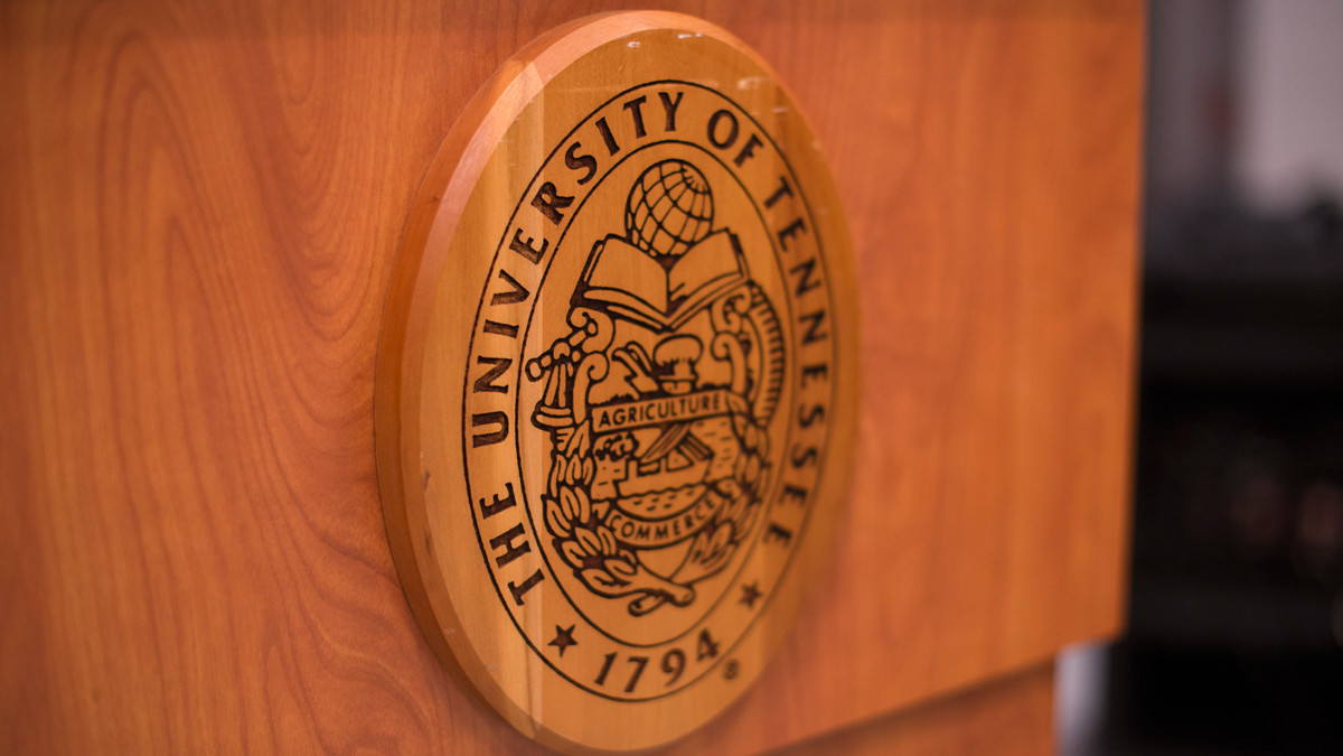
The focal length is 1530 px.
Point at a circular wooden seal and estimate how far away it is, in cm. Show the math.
Position in the image: (617, 383)
Opposite edges: (590, 749), (649, 12)
Size in pixels = sqrt((649 - 590)^2 + (749 - 12)^2) = 739 px
Physical size: about 30.0 cm
Depth = focal length * physical size / size in pixels = 1530 * 30.0 / 739 = 62.1 cm
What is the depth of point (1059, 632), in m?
0.85
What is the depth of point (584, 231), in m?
0.61
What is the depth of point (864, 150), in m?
0.72
